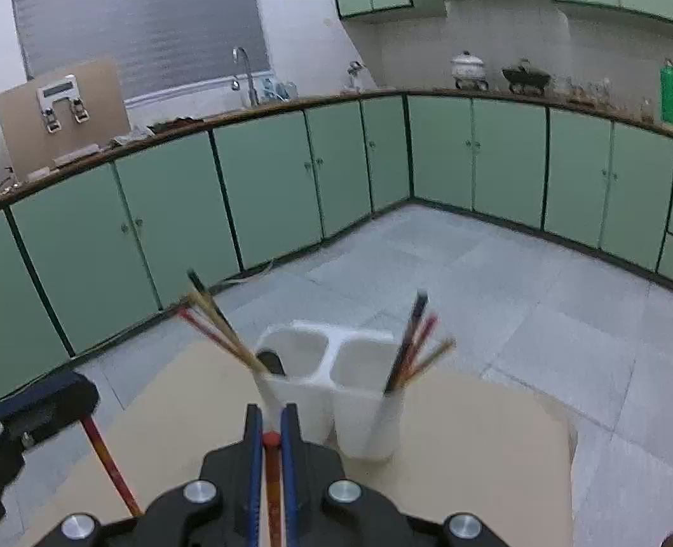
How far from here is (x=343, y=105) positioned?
1.962 meters

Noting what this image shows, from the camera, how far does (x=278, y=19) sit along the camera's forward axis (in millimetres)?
2123

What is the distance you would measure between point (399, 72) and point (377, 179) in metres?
1.159

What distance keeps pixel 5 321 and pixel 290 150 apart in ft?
4.773

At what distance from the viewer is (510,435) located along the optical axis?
0.393 meters

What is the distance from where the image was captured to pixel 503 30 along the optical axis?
2044 mm

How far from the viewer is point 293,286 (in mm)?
1760

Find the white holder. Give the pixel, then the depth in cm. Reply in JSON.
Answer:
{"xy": [332, 389], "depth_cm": 32.8}

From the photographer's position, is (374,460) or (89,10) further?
(89,10)

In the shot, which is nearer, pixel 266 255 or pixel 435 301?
pixel 435 301

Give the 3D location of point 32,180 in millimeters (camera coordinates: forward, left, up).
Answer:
(1073, 1071, 385)

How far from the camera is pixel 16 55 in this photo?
1158 millimetres

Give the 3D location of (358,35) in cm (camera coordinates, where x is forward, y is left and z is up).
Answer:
(259.8, -24.4, 182.5)

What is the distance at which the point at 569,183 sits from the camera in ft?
5.846

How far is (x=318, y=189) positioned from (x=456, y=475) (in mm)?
1763

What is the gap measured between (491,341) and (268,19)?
2.204 m

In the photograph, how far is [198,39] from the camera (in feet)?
5.966

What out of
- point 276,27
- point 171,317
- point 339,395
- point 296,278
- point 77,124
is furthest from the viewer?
point 276,27

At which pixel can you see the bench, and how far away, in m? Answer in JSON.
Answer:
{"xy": [478, 465], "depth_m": 0.364}
